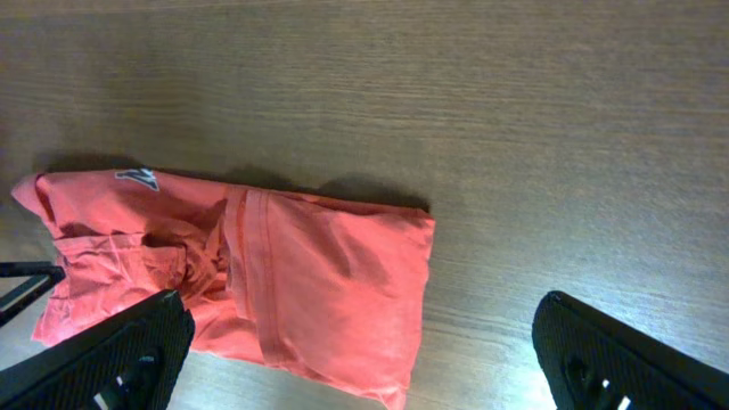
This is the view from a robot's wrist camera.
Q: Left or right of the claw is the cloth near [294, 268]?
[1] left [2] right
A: 1
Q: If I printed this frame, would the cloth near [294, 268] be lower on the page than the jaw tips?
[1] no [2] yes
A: 1
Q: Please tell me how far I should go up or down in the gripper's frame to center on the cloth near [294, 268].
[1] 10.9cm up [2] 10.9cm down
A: 2
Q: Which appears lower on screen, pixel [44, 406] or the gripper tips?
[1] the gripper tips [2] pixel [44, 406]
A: 2
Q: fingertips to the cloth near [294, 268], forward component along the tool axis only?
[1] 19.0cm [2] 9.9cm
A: 1
